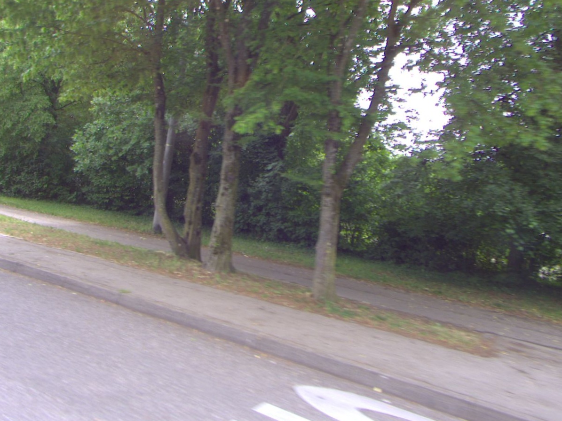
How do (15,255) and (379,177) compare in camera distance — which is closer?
(15,255)

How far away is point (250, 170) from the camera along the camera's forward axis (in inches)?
695

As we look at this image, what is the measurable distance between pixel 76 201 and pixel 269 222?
34.1 feet

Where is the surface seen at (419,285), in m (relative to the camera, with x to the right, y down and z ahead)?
(3.47, 1.83, 12.15)

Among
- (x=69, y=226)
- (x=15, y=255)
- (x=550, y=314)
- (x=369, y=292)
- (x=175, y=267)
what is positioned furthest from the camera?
(x=69, y=226)

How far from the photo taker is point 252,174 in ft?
60.0

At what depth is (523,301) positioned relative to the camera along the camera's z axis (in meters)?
12.0

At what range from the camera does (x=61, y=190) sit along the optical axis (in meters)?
21.2

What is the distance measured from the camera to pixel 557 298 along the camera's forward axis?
12770 millimetres

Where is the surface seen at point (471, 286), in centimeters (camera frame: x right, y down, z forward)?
(510, 197, 1308)

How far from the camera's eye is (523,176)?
39.1 ft

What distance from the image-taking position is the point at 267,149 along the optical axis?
58.1ft

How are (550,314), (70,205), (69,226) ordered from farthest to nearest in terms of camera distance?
(70,205) → (69,226) → (550,314)

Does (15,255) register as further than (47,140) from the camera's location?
No

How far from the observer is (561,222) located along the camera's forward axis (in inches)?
447

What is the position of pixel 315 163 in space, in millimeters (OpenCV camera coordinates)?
(1320, -1824, 18599)

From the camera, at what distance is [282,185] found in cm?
1634

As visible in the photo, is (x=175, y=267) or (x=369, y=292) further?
(x=369, y=292)

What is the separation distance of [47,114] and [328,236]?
15.7 meters

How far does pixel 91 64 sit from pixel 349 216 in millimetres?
9323

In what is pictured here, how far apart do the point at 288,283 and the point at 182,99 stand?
4.95 m

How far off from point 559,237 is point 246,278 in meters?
7.57

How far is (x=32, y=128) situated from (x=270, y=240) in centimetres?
1212
